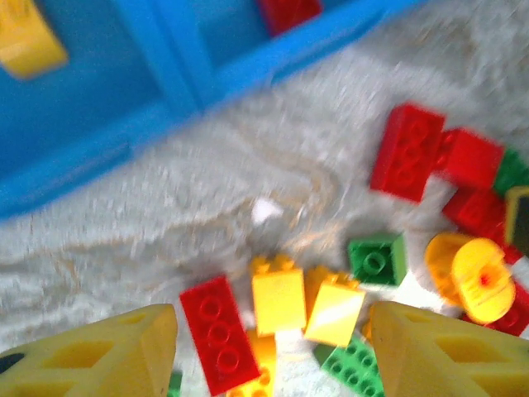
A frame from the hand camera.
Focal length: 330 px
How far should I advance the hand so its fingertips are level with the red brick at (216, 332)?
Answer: Counting only the direction the gripper points, the red brick at (216, 332) is ahead of the jaw tips by 7.6 centimeters.
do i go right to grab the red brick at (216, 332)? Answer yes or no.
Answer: No
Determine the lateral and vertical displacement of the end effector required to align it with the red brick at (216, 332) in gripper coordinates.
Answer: The sideways and vertical offset from the gripper's axis to the red brick at (216, 332) is 3.4 centimeters to the left and 9.0 centimeters down.
